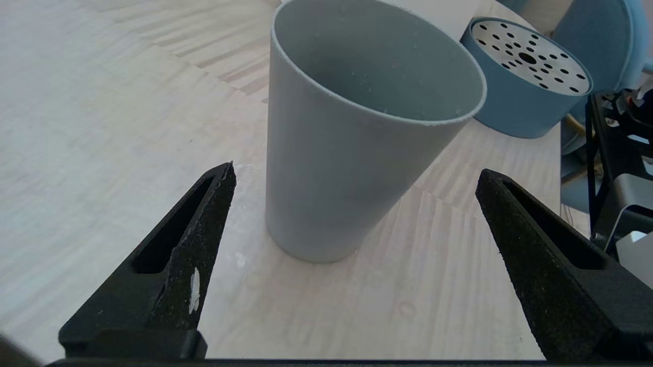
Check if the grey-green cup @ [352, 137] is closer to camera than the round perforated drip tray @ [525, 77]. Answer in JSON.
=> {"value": true}
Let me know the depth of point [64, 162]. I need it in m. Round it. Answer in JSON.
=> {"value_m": 0.18}
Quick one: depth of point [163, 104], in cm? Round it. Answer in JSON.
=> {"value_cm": 23}
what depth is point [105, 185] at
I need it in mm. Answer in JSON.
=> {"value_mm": 181}
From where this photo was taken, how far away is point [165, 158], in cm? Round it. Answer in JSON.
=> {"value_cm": 20}
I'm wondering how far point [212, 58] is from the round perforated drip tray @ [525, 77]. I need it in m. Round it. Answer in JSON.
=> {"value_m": 0.26}
